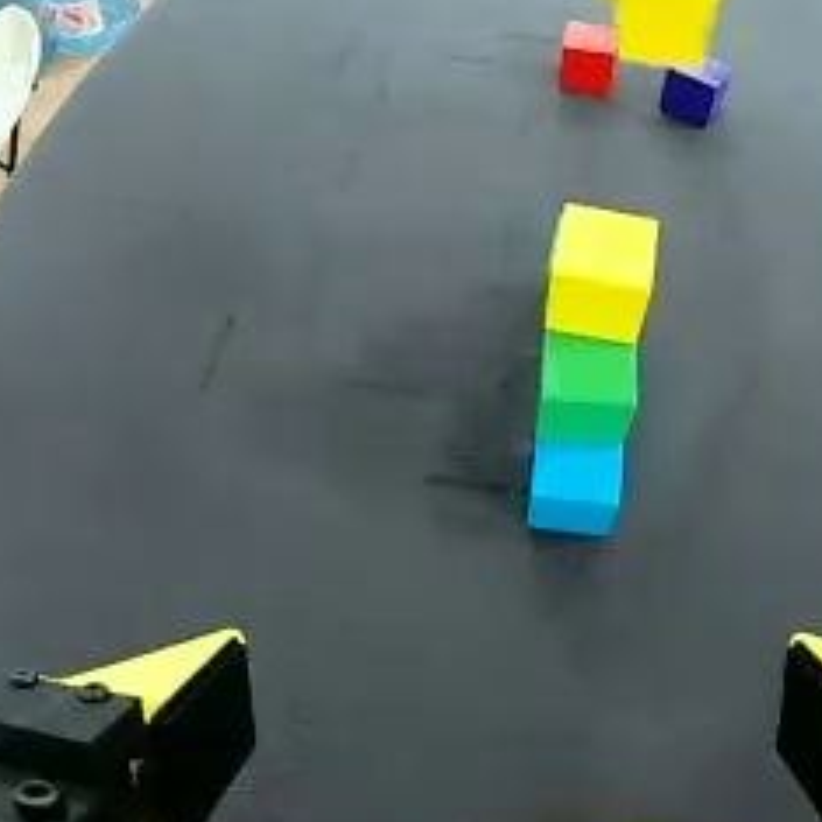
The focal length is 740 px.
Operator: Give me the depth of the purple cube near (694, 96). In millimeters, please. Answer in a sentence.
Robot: Looking through the camera, the purple cube near (694, 96) is about 384mm away.
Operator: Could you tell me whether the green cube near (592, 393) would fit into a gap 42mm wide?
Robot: yes
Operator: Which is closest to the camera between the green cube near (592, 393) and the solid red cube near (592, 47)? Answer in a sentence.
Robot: The nearer to the camera, of the green cube near (592, 393) and the solid red cube near (592, 47), is the green cube.
